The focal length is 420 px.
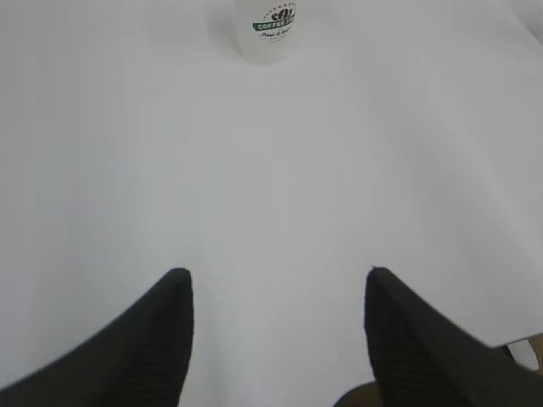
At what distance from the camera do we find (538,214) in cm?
41.8

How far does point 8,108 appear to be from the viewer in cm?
44.1

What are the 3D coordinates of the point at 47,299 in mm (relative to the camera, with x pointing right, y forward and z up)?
(-180, 339, -89)

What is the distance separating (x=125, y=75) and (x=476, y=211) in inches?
15.95

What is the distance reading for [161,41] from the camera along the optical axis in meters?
0.518

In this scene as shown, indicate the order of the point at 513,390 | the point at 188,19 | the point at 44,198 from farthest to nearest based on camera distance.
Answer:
the point at 188,19 → the point at 44,198 → the point at 513,390

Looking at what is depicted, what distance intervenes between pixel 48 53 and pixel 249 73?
0.233 meters

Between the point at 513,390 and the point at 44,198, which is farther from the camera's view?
the point at 44,198

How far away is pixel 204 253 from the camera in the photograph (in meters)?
0.370

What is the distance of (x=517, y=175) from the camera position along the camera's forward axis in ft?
1.459

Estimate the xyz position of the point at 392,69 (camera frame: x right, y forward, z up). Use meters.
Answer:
(0.150, 0.522, 0.149)

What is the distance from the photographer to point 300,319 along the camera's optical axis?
34.5 cm

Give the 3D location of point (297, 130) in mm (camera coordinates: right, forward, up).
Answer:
(28, 457, 65)

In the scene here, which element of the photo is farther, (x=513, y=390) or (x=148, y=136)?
(x=148, y=136)

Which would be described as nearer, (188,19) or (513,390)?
(513,390)

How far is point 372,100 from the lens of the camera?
49.0 centimetres

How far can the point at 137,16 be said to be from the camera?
0.540 meters

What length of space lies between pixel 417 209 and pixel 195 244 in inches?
8.56

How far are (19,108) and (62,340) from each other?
25.7 centimetres

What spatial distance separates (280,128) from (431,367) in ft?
1.282

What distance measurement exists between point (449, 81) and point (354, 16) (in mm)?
159

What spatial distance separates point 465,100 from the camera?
50.1 cm

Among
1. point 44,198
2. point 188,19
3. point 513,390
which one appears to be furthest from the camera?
point 188,19
